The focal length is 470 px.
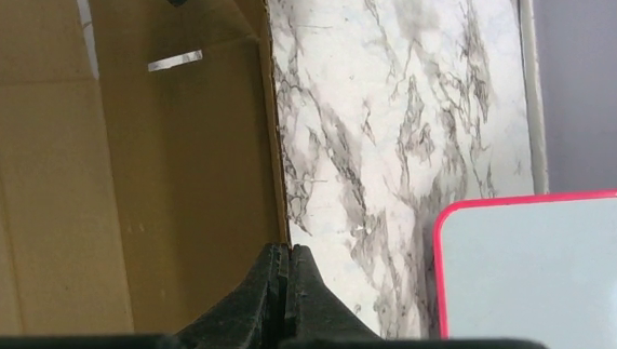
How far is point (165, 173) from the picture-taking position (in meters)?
0.215

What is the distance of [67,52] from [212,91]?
9.0cm

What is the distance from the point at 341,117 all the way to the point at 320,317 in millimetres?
270

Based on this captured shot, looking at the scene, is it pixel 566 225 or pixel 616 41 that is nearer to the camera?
pixel 566 225

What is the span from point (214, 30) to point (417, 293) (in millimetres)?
270

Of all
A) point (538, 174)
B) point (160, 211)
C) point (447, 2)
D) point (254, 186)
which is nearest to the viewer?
point (254, 186)

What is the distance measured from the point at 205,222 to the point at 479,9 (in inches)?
14.41

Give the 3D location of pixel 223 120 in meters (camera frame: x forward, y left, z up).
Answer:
(0.196, 0.035, 0.022)

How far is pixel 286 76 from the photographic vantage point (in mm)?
321

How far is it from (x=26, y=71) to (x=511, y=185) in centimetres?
41.2

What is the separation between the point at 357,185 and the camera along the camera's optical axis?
34.8 centimetres

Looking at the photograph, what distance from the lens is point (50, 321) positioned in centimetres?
22.0

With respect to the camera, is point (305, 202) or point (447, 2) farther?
point (447, 2)

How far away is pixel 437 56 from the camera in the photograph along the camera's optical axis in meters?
0.409

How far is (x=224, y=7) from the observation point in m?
0.192

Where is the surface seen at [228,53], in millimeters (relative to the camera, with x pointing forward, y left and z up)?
(193, 33, 49)

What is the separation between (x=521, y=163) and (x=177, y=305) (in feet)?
1.250

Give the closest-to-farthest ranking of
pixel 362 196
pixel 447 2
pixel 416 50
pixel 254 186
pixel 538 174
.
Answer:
pixel 254 186, pixel 362 196, pixel 416 50, pixel 447 2, pixel 538 174

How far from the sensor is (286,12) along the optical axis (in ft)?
1.067

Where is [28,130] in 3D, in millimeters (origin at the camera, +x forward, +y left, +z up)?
(224, 134, 21)

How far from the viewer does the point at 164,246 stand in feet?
0.715

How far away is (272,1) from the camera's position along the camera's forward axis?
12.59 inches

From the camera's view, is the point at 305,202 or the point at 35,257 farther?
the point at 305,202
